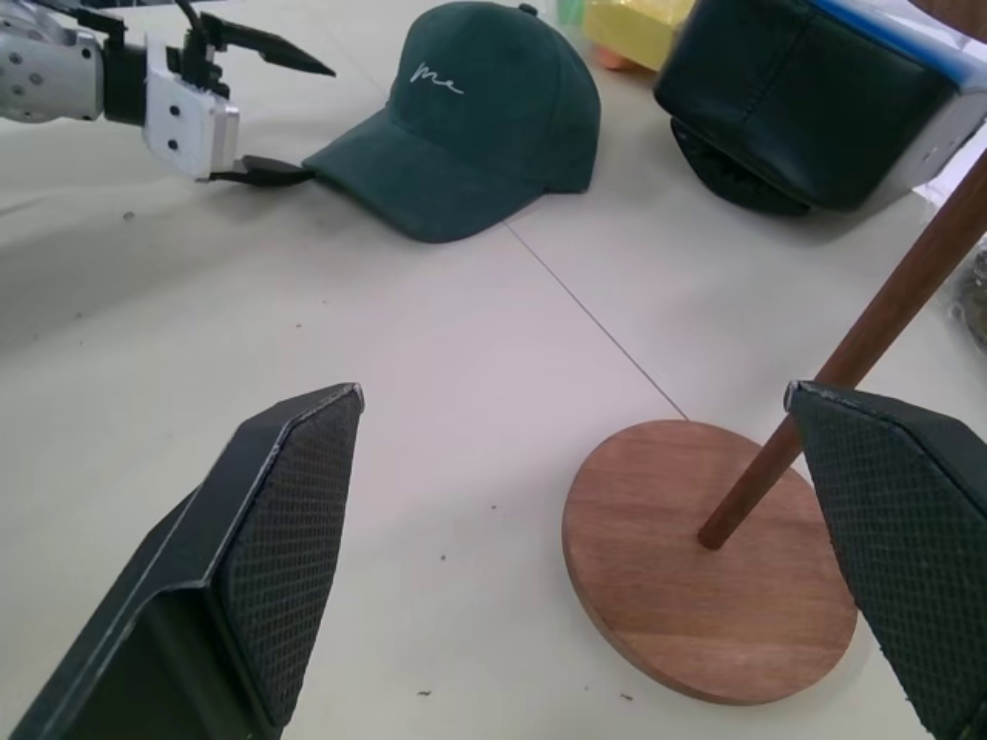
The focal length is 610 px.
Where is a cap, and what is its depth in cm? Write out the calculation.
Position in the image: (488, 124)
Edges: (398, 71), (550, 191)
Size in pixels = √((550 - 398)² + (191 - 71)²) = 194 px
Actual size ≈ 14.6 cm
Depth = focal length · actual size / size in pixels = 610 · 14.6 / 194 = 45.9 cm
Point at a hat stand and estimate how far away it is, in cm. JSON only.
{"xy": [734, 615], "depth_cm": 27.6}
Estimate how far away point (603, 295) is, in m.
0.427
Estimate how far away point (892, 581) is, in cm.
7.6
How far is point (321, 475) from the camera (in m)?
0.083
